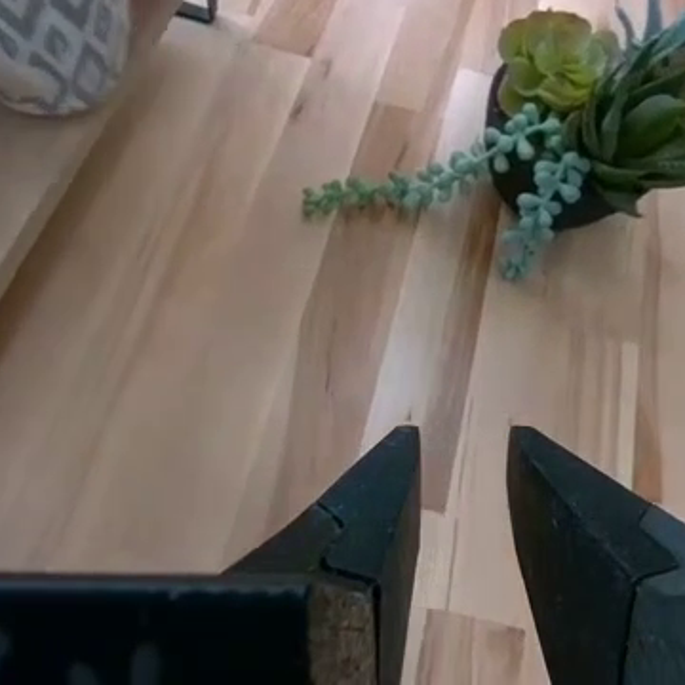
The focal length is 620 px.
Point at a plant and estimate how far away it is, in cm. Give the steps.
Pixel: (556, 54)
Endpoints: (505, 62), (607, 62)
Size in pixels = 607 − 505 = 102 px
Actual size ≈ 5.0 cm
Depth = focal length × actual size ÷ size in pixels = 620 × 5.0 ÷ 102 = 30.4 cm
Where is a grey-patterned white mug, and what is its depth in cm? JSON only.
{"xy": [40, 48], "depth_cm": 23.4}
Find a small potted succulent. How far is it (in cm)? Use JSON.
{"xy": [604, 130], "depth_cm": 27.3}
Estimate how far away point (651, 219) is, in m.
0.372
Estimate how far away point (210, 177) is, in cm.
32.8
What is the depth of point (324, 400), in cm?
28.8
